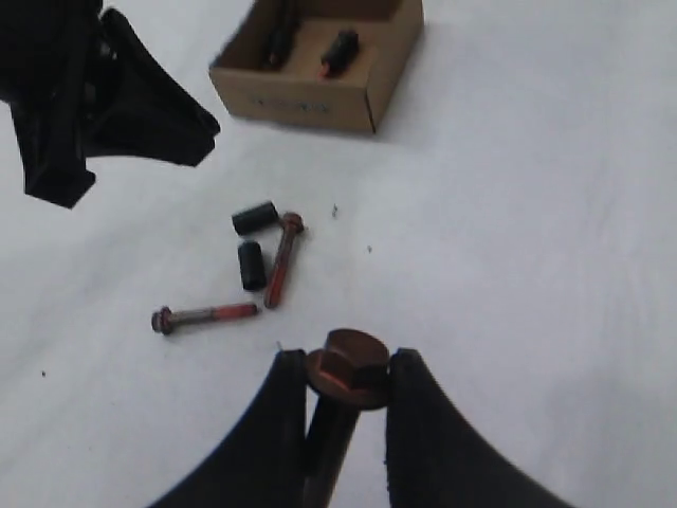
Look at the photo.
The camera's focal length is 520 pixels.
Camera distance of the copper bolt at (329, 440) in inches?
Around 4.1 inches
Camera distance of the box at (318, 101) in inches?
Around 16.9 inches
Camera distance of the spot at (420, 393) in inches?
Around 3.5 inches
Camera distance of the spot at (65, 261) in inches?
Around 17.0 inches
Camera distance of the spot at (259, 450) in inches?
Around 2.9 inches
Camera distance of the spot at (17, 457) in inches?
Around 13.7 inches
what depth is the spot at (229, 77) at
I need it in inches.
Around 17.5 inches
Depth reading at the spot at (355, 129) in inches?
Around 17.4 inches
